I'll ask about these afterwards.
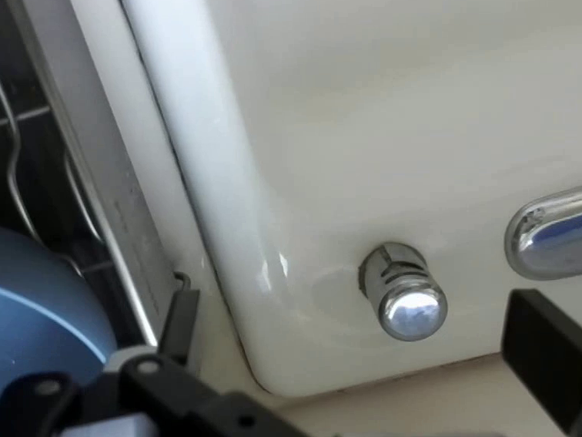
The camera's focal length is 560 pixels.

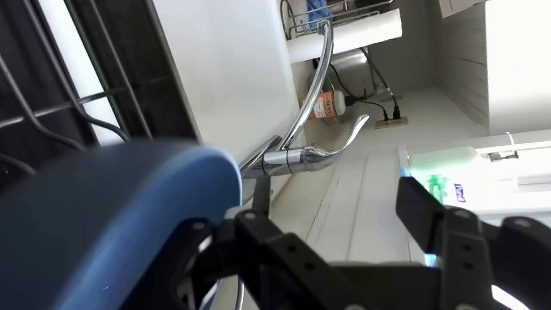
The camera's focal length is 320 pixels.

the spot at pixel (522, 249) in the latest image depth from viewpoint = 4.3 inches
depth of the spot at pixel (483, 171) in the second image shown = 24.6 inches
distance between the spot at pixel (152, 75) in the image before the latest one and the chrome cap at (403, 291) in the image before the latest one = 7.5 inches
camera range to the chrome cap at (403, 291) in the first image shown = 12.9 inches
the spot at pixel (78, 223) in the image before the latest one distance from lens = 12.5 inches
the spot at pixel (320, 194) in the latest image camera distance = 28.8 inches
